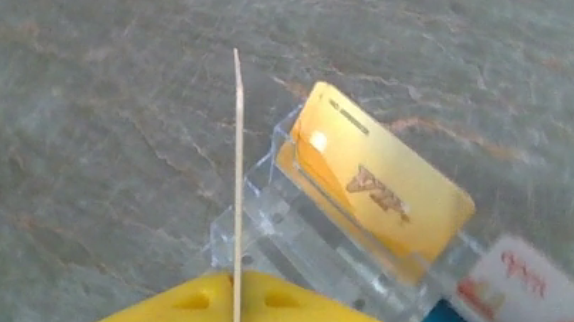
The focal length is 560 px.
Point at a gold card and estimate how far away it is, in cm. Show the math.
Pixel: (372, 178)
Opposite edges: (295, 123), (447, 245)
Span in the image = sqrt((447 - 295)^2 + (245 - 123)^2) = 195 px
True span: about 9.1 cm
Depth = focal length * true span / span in the image = 560 * 9.1 / 195 = 26.1 cm
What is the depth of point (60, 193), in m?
0.378
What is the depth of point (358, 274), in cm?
32.8
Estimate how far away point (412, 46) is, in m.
0.419
